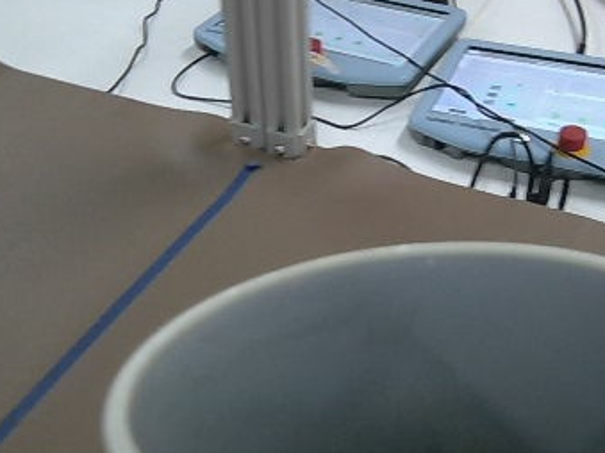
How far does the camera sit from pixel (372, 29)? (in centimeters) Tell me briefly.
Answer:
Roughly 103.2 cm.
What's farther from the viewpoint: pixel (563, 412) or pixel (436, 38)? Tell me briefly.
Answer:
Pixel (436, 38) lies farther out.
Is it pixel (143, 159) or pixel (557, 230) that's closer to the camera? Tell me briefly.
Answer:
Pixel (557, 230).
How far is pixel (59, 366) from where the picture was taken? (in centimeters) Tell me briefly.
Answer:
That's 52.9 cm.
